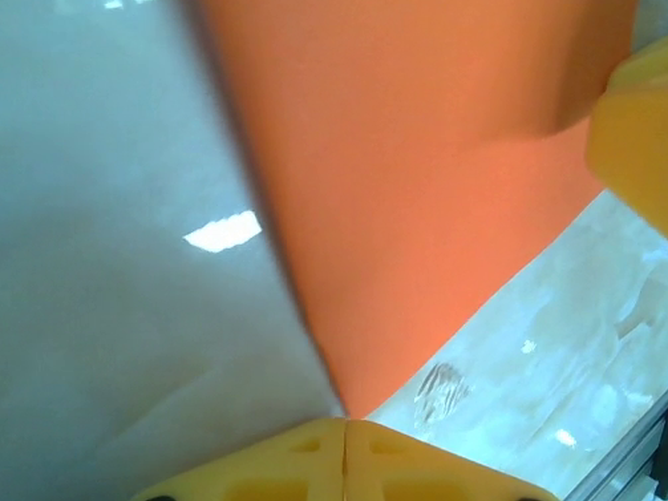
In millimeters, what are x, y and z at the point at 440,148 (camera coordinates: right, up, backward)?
(18, 17, -87)

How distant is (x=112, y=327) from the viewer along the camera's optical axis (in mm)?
64

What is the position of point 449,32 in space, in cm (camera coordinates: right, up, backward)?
(1.8, 3.3, -7.9)

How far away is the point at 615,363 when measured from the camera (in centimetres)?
18.0

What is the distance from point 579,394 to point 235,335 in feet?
0.45

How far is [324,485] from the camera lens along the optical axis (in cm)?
6.6

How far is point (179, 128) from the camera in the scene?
0.06m

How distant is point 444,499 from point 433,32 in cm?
6.6

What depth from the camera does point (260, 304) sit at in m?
0.08

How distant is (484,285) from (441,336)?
15 mm

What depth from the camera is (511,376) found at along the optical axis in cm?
13.4

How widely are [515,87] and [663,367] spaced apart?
0.19 meters

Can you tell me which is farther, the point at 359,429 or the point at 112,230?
the point at 359,429

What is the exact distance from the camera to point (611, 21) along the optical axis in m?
0.10

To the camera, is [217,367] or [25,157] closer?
[25,157]

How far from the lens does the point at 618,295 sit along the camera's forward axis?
16.1 centimetres

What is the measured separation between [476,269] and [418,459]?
4.5 cm

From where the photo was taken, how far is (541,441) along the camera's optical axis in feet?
0.53

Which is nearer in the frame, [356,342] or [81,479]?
[81,479]

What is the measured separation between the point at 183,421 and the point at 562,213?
0.09 meters

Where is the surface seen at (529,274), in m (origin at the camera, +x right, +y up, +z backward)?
(0.046, -0.006, -0.121)
